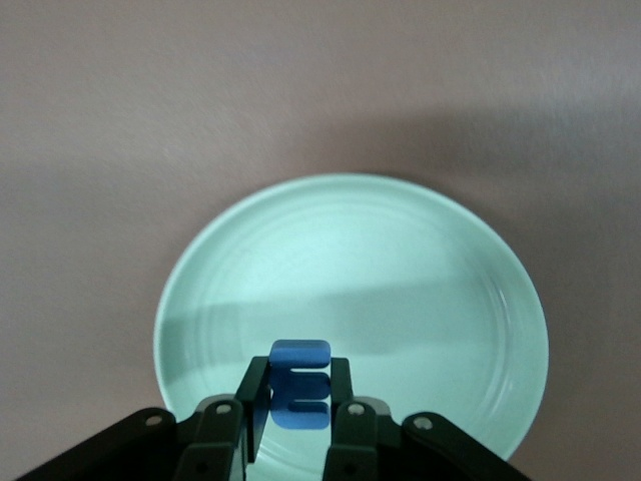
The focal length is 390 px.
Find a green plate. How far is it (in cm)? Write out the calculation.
Position in the image: (371, 265)
Edges: (166, 284), (545, 329)
Apparent span = sqrt((545 - 166)**2 + (329 - 284)**2) = 382 px
Real span ~ 18.7 cm
Depth = focal length * real span / apparent span = 390 * 18.7 / 382 = 19.1 cm
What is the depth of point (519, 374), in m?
0.201
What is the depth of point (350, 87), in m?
0.192
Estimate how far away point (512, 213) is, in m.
0.203
